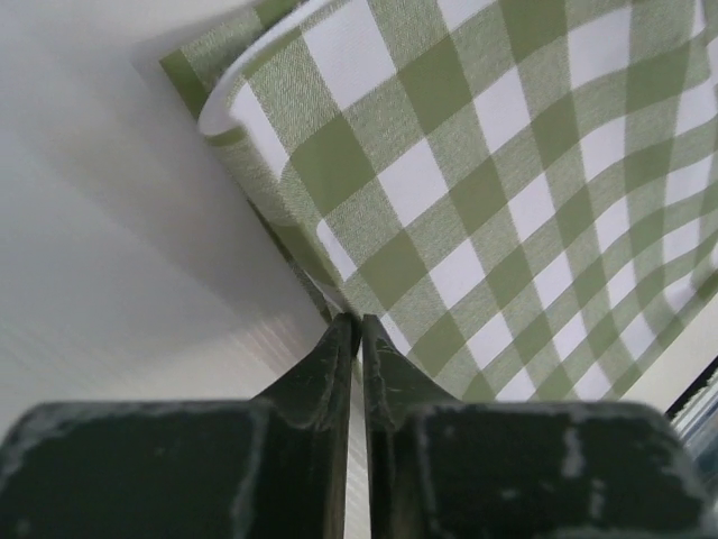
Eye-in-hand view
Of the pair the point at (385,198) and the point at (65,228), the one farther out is the point at (385,198).
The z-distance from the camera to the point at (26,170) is 10 cm.
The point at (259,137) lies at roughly 12 cm from the camera.
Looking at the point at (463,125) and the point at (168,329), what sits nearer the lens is the point at (168,329).
